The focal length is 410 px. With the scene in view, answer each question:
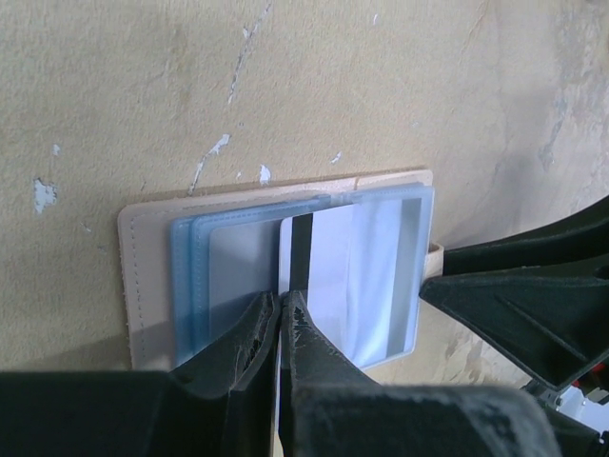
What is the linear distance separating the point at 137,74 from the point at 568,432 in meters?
0.50

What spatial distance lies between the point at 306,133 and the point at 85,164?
80mm

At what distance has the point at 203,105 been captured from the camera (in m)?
0.13

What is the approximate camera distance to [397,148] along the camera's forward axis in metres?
0.20

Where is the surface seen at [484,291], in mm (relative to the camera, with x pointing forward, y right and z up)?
(202, 89, -31)

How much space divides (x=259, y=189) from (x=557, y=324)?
156mm

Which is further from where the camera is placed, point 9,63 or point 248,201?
point 248,201

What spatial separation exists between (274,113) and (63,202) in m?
0.07

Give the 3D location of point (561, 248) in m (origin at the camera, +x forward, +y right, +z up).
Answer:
(0.210, 0.133, -0.010)

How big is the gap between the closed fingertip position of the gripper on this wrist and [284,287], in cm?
1.7

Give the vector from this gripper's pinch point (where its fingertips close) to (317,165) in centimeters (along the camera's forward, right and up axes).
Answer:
(1.8, 1.3, 5.2)

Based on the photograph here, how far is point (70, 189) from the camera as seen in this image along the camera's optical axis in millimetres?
110

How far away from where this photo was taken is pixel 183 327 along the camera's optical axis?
143 millimetres

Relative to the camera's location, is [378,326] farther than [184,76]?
Yes

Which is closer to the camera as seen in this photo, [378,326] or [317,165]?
[317,165]

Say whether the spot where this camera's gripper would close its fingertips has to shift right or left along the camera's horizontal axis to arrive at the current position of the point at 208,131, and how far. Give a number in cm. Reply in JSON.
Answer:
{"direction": "left", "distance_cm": 2.3}

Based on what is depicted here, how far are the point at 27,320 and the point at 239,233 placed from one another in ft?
0.23

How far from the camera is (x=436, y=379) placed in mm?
291

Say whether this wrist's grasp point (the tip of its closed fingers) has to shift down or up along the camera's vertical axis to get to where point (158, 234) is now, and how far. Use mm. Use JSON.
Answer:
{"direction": "up", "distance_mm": 24}

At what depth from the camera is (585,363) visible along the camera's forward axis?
18.7cm

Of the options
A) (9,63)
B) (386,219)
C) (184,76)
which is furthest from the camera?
(386,219)

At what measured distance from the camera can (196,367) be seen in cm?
7.9

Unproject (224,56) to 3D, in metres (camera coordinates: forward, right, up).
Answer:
(0.129, -0.025, 0.054)

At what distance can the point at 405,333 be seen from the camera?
0.735 ft

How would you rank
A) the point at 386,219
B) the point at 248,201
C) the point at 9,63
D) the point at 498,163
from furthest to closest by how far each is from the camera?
the point at 498,163 → the point at 386,219 → the point at 248,201 → the point at 9,63

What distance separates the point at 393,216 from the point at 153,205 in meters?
0.12

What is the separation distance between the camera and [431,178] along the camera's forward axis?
22.1 centimetres
